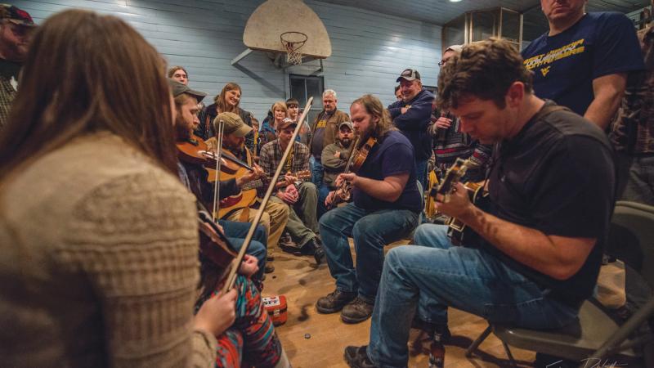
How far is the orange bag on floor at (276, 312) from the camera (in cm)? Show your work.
Edges: (276, 295), (276, 326)
Actual span ≈ 22.2 cm
Apparent span = 326 − 295 = 31 px
Focal length ≈ 310 px
Distance = focal length × actual span / apparent span = 310 × 22.2 / 31 = 222.0 cm
